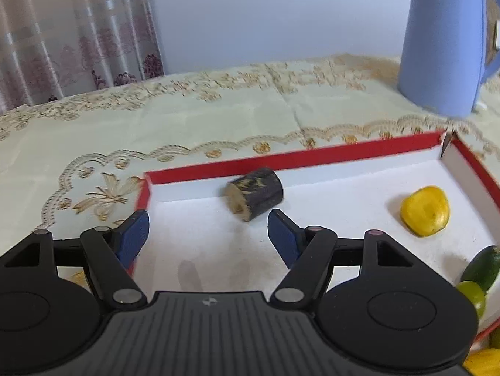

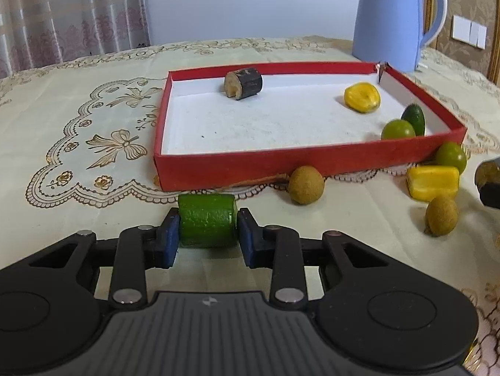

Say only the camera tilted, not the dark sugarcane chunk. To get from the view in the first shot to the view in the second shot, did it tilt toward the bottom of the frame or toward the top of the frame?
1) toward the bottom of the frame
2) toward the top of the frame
1

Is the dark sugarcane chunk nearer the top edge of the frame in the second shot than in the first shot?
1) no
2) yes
2

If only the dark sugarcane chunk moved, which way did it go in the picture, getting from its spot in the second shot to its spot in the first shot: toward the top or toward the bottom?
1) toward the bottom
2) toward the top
1

